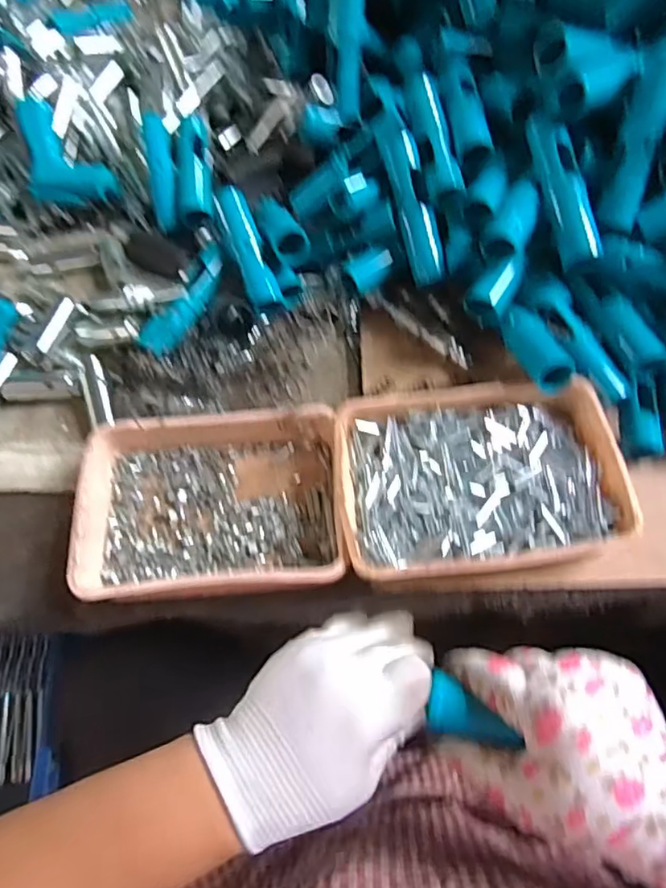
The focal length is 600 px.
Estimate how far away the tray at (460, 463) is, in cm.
45.3
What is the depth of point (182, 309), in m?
0.520
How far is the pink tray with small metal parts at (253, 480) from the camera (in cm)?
46.1
